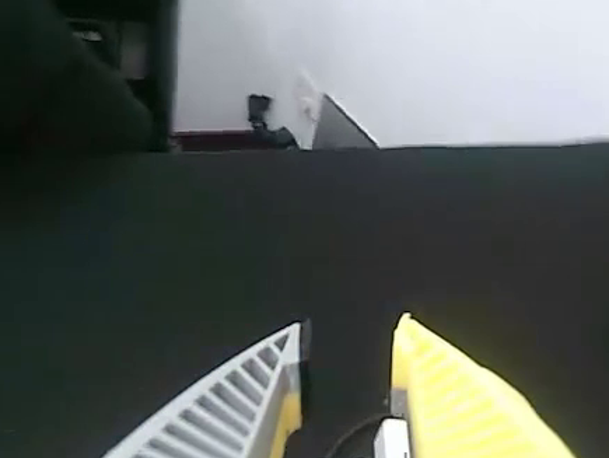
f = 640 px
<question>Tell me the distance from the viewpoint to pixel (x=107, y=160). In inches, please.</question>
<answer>Approximately 19.4in.</answer>
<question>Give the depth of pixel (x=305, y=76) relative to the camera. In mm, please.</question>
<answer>1444mm from the camera.</answer>
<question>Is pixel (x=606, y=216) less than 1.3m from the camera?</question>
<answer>Yes.</answer>
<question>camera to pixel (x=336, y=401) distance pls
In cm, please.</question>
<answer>It's roughly 32.9cm from the lens.</answer>
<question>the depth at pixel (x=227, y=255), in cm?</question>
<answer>41.7cm from the camera.</answer>
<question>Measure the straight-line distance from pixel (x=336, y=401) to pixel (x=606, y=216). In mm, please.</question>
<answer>Roughly 333mm.</answer>
